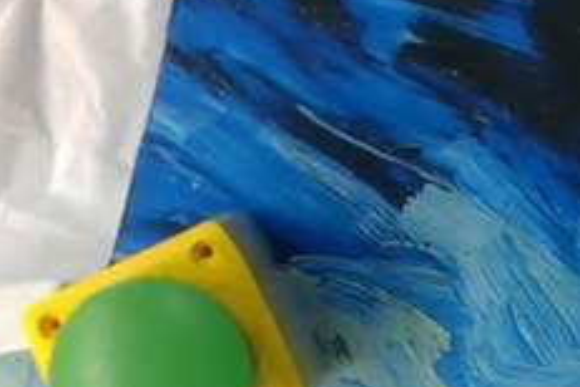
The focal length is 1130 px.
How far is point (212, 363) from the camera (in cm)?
33.0
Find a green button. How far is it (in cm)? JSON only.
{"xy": [149, 358], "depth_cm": 32.7}
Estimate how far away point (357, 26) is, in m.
0.411
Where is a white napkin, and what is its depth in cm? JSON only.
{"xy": [3, 18], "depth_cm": 41.2}
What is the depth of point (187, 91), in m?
0.414
